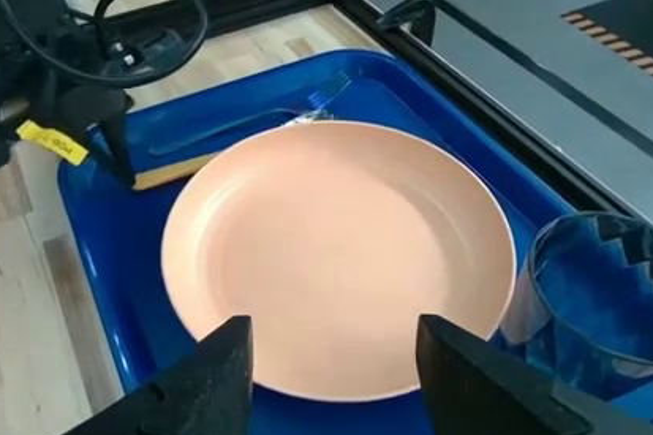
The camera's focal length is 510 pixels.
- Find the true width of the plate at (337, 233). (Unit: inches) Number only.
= 9.9
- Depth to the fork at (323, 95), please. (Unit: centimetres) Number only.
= 52.5
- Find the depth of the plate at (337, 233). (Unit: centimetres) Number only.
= 40.7
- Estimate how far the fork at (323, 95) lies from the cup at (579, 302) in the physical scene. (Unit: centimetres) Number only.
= 32.2
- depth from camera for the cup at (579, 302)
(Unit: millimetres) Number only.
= 304
